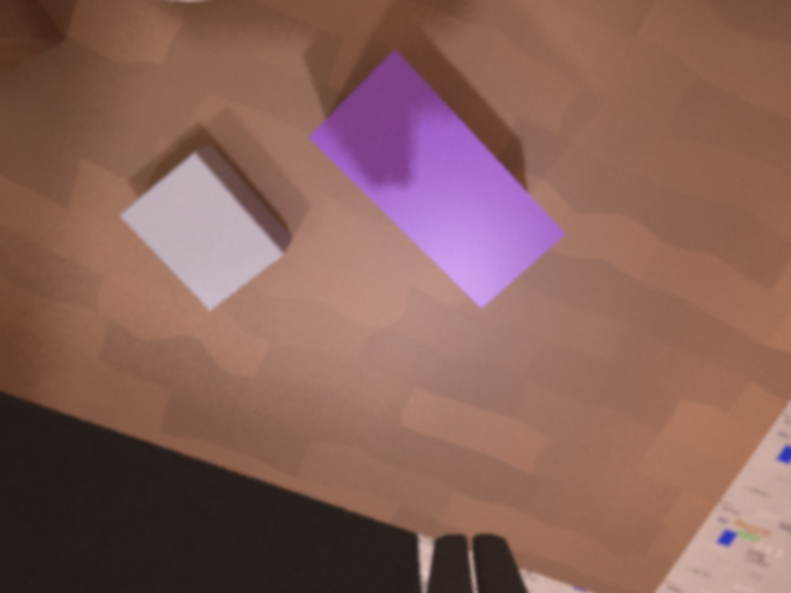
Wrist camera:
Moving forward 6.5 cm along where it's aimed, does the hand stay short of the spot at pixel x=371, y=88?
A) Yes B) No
A
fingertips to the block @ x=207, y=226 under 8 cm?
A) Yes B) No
B
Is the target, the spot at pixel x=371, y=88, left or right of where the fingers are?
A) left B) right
A
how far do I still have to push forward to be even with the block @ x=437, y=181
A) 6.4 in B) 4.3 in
B
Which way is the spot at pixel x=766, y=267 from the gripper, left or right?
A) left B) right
B
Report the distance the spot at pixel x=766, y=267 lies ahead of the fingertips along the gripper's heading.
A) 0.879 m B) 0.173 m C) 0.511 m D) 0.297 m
B
